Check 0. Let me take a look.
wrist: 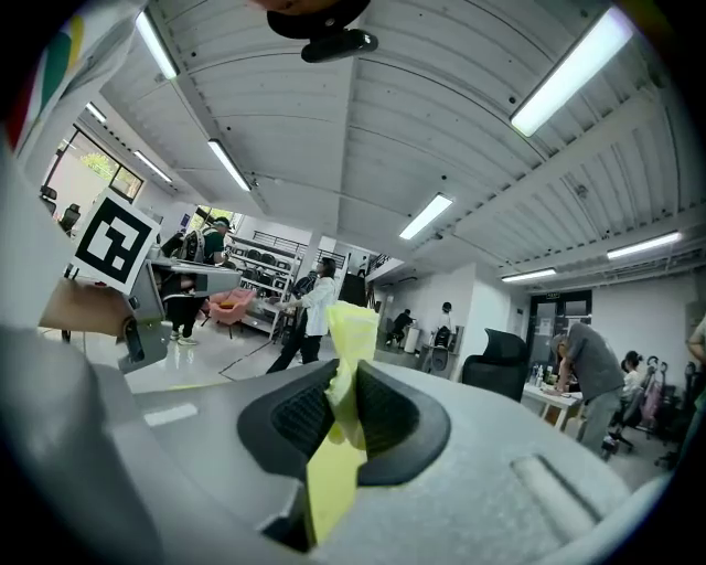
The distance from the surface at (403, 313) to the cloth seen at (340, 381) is 16.3 ft.
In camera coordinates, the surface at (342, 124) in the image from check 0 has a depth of 4.1 ft.
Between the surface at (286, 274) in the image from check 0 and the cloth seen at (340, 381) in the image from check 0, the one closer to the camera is the cloth seen at (340, 381) in the image from check 0.
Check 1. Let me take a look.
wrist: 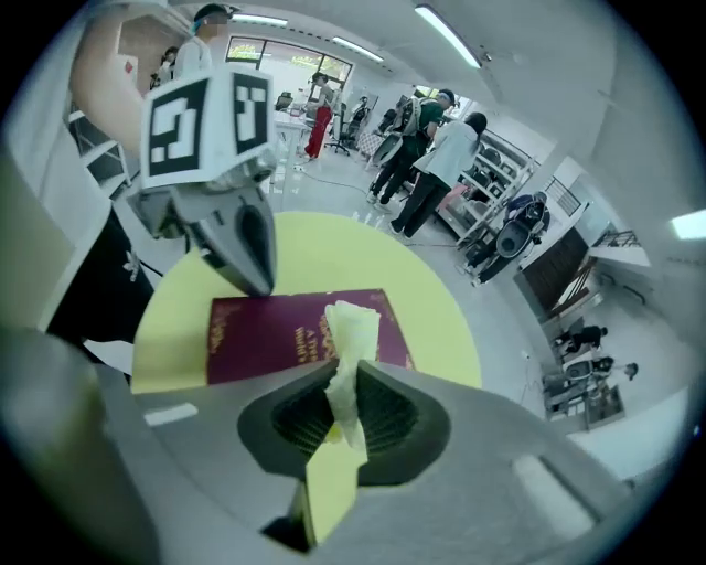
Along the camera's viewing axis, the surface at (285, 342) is 0.5 ft out.
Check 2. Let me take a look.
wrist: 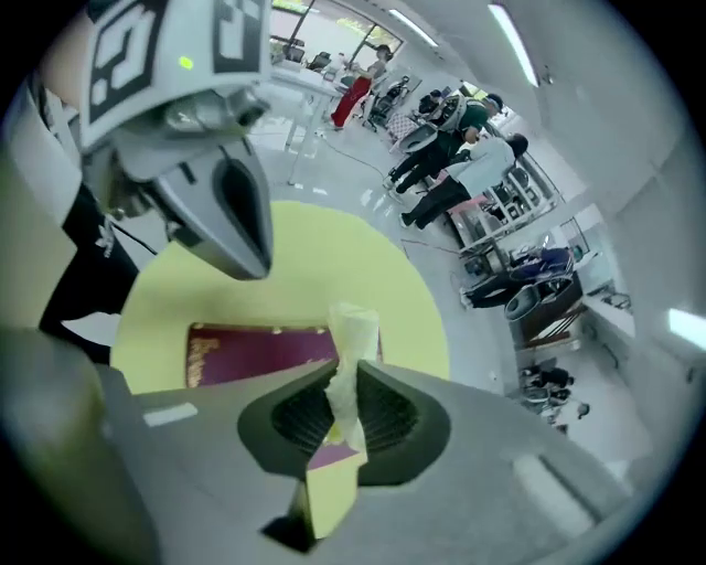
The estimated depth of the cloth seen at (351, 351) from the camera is 0.3 ft.
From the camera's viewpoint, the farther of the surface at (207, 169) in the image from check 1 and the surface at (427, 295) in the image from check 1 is the surface at (427, 295) in the image from check 1.
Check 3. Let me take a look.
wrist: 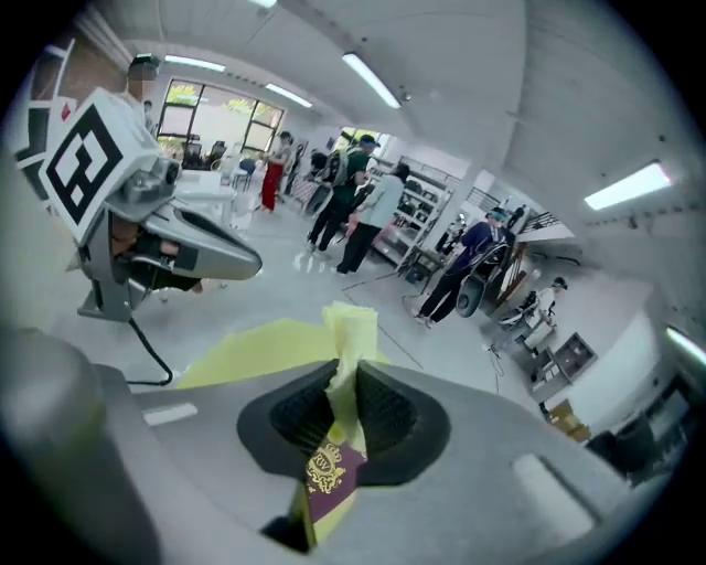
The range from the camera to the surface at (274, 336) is 1.3 ft.
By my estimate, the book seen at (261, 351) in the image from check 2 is 0.5 ft from the camera.
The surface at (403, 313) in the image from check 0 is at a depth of 15.4 ft.
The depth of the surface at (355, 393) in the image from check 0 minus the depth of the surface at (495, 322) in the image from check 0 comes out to -9.3 ft.
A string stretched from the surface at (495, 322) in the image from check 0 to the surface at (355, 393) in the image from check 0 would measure 14.6 ft.
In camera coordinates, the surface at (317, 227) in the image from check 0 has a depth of 12.5 ft.
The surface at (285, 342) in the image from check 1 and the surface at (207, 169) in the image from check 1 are 0.5 ft apart.
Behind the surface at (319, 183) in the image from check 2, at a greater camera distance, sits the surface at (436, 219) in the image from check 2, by 3.5 ft.
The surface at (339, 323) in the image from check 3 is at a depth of 0.4 ft.
